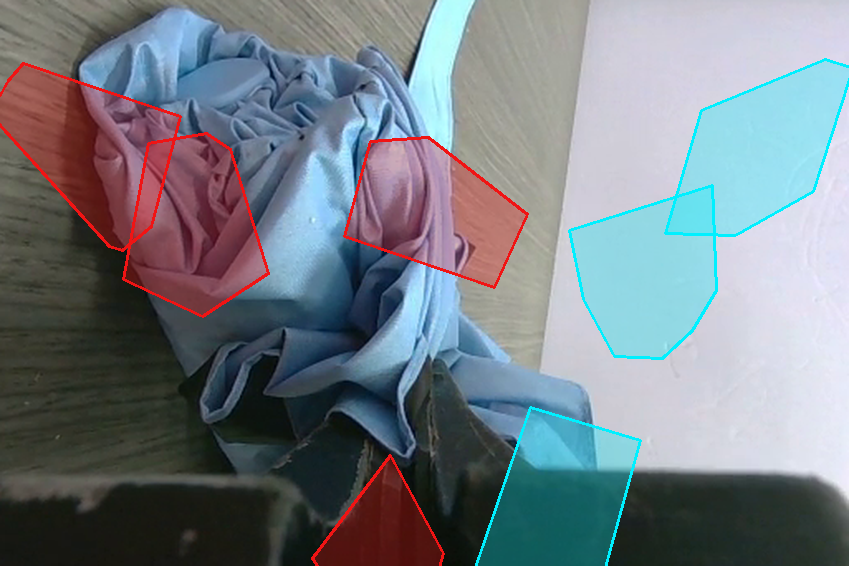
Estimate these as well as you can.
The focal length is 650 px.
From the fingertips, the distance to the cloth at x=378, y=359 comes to 5 cm.
